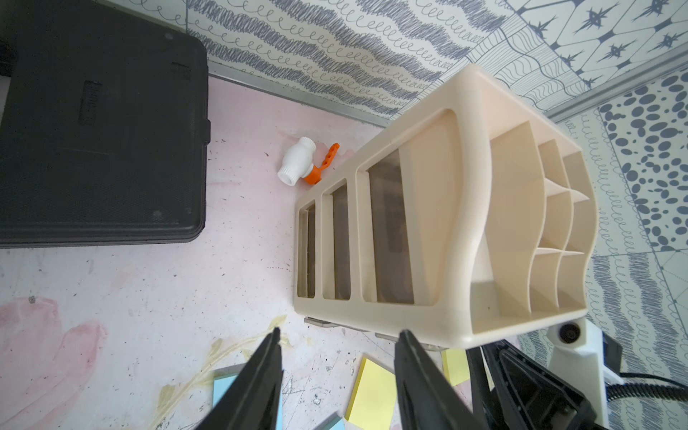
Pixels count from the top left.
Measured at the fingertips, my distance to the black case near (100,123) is 0.285 m.
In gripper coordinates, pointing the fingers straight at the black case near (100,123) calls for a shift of 0.221 m to the left and 0.054 m up.
